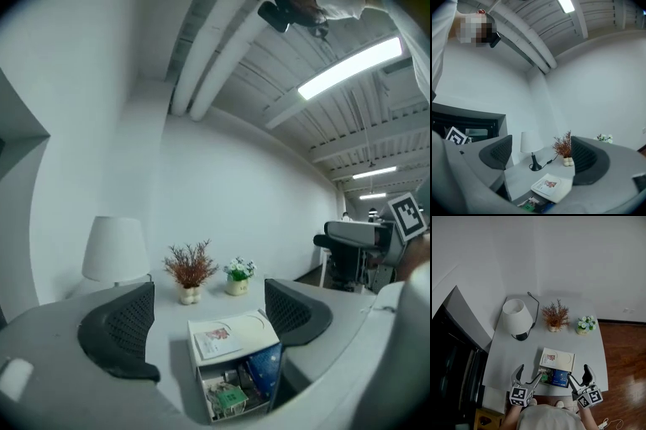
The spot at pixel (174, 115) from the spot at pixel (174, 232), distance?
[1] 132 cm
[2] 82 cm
1
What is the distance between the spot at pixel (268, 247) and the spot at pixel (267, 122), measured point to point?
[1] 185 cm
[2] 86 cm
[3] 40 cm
1
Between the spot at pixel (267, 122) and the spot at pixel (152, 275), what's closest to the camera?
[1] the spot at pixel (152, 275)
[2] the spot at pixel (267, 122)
1
